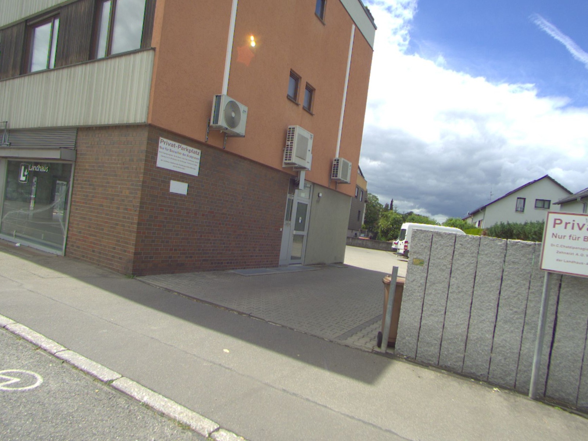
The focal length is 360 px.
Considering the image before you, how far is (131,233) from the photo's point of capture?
23.8 ft

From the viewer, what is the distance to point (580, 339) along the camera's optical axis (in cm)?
378

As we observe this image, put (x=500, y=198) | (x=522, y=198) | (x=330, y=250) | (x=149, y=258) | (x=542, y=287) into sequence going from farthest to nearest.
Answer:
1. (x=500, y=198)
2. (x=522, y=198)
3. (x=330, y=250)
4. (x=149, y=258)
5. (x=542, y=287)

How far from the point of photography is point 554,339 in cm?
386

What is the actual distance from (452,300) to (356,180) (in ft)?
41.3

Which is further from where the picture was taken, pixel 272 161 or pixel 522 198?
pixel 522 198

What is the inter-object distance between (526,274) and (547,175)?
157ft

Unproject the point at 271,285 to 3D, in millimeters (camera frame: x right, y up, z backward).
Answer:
(-561, -1501, -8679)

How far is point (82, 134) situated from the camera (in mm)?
8474

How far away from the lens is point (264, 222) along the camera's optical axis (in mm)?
10964

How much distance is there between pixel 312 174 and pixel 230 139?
14.7ft

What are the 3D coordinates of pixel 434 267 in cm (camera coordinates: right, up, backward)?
(174, -56, -452)

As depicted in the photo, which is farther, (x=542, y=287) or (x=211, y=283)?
(x=211, y=283)

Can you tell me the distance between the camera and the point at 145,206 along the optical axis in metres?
7.31

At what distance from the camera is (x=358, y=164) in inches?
654

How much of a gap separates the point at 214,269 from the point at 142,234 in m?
2.43

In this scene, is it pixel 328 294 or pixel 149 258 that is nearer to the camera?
pixel 149 258

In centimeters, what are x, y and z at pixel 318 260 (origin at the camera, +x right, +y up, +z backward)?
(95, -151, -1435)

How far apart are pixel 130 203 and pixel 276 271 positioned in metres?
4.88

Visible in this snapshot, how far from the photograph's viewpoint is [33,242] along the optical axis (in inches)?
372

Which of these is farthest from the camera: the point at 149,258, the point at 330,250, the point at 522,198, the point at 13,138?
the point at 522,198

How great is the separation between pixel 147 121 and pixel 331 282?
6.39 m

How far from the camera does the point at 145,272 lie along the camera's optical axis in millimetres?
7457
